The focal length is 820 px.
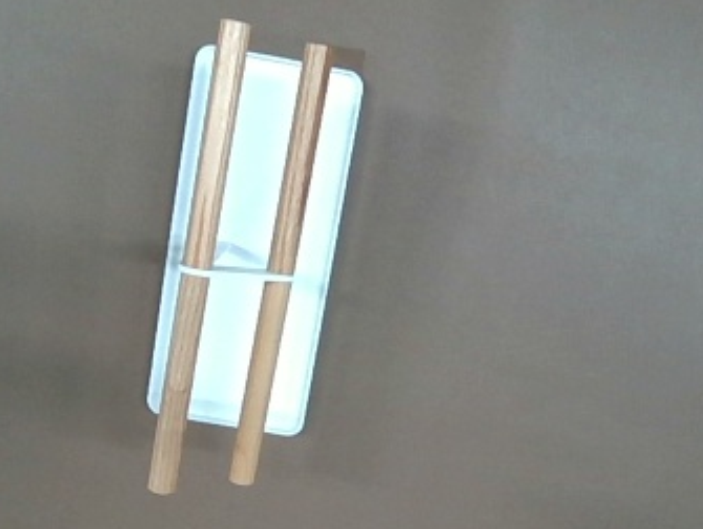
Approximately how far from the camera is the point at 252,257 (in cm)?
51.2

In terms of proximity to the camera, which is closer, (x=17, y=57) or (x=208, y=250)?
(x=208, y=250)

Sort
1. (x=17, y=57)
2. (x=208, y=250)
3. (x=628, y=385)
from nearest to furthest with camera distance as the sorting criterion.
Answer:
1. (x=208, y=250)
2. (x=17, y=57)
3. (x=628, y=385)

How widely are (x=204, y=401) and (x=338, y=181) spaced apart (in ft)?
0.552

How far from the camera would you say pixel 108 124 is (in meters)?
0.518

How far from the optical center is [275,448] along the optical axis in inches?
21.50

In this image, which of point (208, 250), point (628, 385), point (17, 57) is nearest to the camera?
point (208, 250)

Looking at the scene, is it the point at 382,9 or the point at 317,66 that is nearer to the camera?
the point at 317,66

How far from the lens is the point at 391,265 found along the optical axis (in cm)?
53.8

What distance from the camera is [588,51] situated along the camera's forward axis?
53.1cm

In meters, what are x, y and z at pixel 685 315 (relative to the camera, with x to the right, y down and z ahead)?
(0.224, 0.035, 0.552)

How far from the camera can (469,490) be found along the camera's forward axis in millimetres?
557

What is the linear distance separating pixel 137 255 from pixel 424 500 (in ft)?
0.843

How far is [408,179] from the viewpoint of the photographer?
1.747 ft

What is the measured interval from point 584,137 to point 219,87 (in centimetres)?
25.9

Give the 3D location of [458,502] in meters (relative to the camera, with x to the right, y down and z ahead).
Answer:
(0.074, 0.166, 0.558)

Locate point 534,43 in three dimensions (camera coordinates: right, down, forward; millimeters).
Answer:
(114, -138, 529)

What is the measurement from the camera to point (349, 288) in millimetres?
538

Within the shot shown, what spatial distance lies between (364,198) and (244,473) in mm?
194

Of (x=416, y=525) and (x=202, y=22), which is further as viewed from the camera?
(x=416, y=525)

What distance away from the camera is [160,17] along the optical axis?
1.685 feet

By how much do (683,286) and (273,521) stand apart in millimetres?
320

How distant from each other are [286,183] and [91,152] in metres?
0.170
